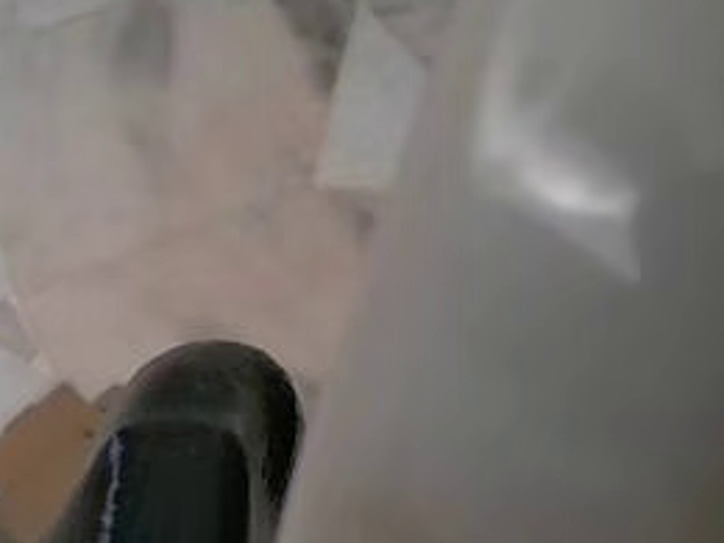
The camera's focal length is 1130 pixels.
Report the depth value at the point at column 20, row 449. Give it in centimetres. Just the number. 80.7
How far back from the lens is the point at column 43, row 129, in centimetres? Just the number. 99.2
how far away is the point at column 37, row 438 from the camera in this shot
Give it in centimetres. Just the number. 81.2
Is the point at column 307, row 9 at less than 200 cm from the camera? yes
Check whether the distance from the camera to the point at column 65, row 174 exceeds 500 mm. yes
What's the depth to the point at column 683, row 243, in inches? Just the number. 2.7
